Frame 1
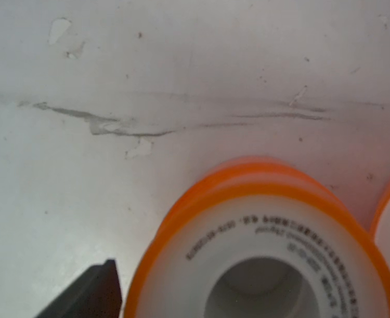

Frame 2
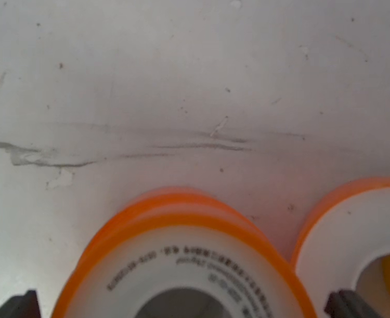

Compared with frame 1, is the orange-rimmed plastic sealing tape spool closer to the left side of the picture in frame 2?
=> Yes.
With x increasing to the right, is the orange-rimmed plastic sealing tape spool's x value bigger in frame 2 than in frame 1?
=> No.
